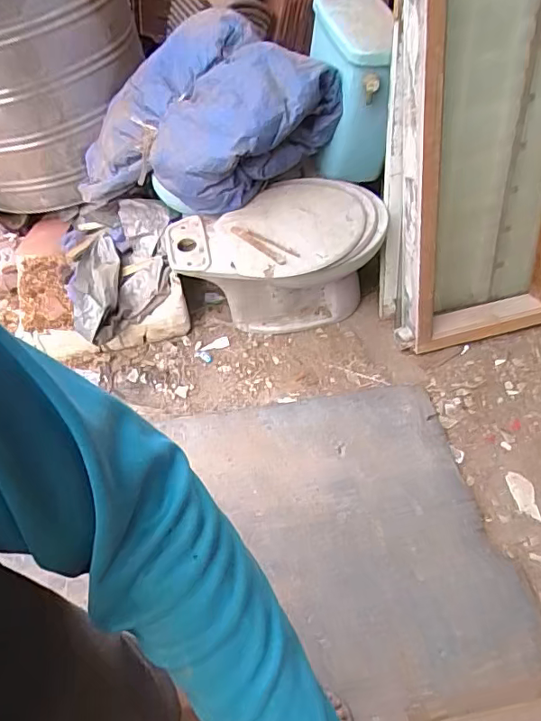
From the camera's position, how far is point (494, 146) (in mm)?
1429

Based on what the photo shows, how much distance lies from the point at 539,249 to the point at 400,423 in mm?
766

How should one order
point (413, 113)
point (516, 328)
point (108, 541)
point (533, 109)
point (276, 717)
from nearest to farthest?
point (108, 541), point (276, 717), point (413, 113), point (533, 109), point (516, 328)

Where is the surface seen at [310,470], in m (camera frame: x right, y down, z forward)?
(0.107, 0.293, 1.372)

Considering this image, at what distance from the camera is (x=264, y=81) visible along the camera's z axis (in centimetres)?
132.6

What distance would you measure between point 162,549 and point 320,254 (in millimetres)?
1133

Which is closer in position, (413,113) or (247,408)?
(413,113)

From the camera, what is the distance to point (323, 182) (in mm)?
1532

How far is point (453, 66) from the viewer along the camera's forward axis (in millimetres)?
1299

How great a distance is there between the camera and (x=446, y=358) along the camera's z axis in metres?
1.622

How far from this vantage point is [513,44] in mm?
1335

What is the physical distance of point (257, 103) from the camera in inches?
51.83

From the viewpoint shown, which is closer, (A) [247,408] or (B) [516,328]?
(A) [247,408]

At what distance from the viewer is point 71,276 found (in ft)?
5.463

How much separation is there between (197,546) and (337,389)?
51.16 inches

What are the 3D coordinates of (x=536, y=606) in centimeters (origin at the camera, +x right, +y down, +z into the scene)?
(60.9, 56.5, 117.7)

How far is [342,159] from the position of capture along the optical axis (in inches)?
60.04

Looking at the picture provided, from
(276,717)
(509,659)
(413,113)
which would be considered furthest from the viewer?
(413,113)

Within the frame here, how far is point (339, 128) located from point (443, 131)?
289 mm

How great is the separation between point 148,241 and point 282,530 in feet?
3.270

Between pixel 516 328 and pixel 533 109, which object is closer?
pixel 533 109

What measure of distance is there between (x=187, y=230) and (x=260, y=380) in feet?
1.633

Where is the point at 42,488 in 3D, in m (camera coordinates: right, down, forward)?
(-0.098, 0.055, 0.220)
